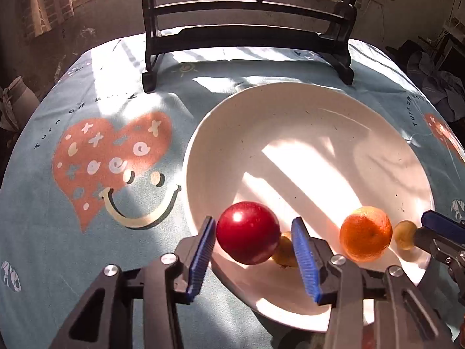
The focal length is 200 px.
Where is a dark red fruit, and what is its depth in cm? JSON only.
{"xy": [248, 228], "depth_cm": 9.8}
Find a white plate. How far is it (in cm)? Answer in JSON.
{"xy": [306, 151], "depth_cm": 20.8}
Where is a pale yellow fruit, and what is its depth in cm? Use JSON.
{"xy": [405, 230], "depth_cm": 13.9}
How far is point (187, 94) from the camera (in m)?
0.233
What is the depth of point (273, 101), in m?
0.225
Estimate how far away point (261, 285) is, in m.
0.122
